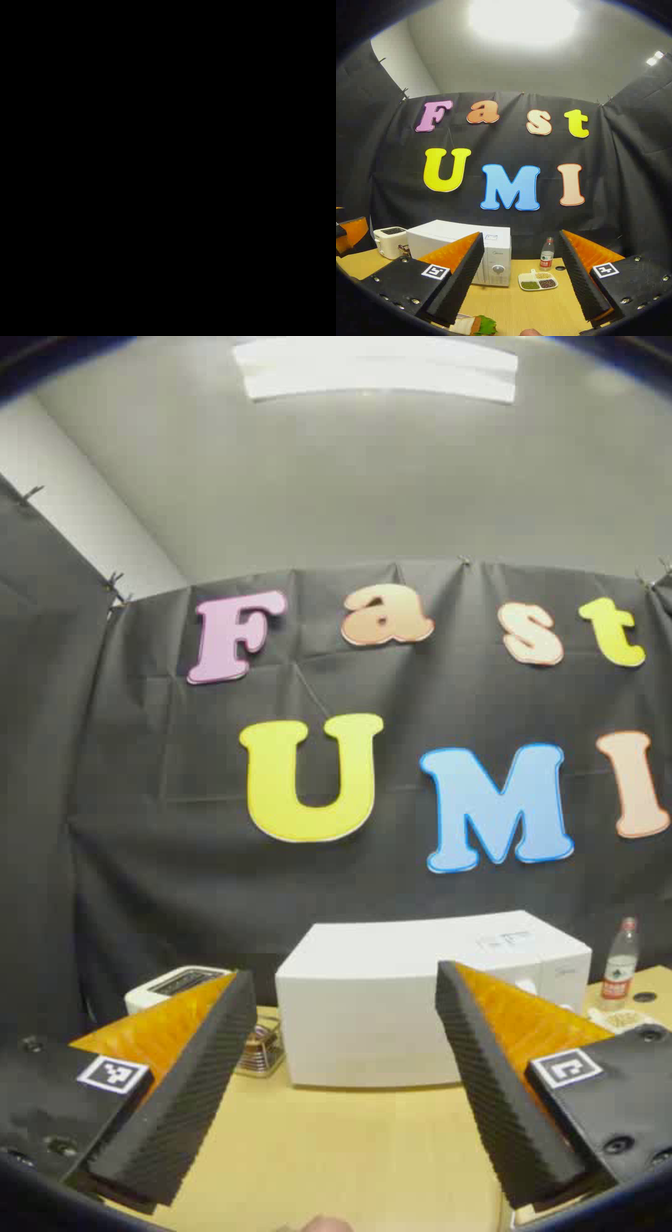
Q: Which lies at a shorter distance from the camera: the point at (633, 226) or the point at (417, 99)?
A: the point at (633, 226)
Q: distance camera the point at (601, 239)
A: approx. 722 mm
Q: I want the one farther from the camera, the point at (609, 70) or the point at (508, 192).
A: the point at (609, 70)
